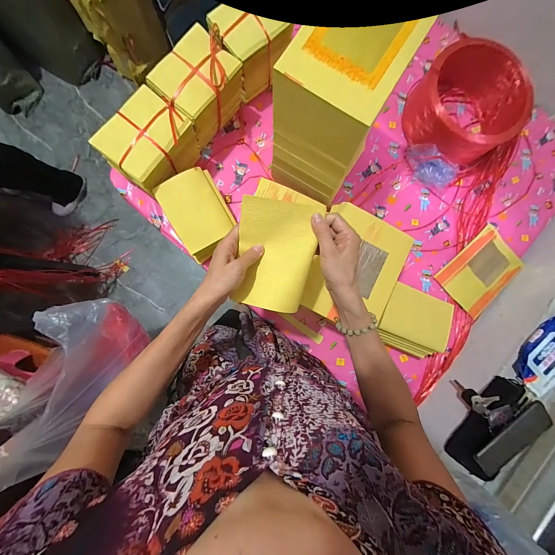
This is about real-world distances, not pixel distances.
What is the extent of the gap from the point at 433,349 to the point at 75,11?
193.9 cm

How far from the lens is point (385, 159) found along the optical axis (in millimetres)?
693

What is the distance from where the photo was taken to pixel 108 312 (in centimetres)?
81.9

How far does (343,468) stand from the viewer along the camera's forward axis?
213 mm

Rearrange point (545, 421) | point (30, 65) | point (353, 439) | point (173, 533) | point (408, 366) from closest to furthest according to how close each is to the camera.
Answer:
point (173, 533) → point (353, 439) → point (545, 421) → point (408, 366) → point (30, 65)

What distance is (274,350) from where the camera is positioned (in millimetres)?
446

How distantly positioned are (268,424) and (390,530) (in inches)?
4.71

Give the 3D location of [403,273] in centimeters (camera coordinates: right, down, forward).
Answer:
(34.5, -1.0, 67.6)

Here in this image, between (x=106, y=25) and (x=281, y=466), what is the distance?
5.439 ft

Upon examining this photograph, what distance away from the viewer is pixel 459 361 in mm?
638

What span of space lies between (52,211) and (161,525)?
5.216 ft

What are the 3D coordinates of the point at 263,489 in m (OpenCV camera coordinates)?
(-0.010, 0.154, 0.180)

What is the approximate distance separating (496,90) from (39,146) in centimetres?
196.4

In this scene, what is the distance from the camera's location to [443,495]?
245mm

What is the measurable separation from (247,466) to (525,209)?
99.0 cm

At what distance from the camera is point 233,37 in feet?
1.73

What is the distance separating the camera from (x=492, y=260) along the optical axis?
0.69 metres

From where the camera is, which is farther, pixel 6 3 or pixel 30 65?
pixel 30 65

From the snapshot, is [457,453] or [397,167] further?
[397,167]

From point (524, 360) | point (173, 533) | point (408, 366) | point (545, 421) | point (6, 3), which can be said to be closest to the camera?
point (173, 533)

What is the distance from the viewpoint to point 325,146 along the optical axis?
17.42 inches

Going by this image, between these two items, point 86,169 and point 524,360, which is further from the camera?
point 86,169

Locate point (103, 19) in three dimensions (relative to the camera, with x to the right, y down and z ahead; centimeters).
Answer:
(-71.2, -105.7, 101.3)
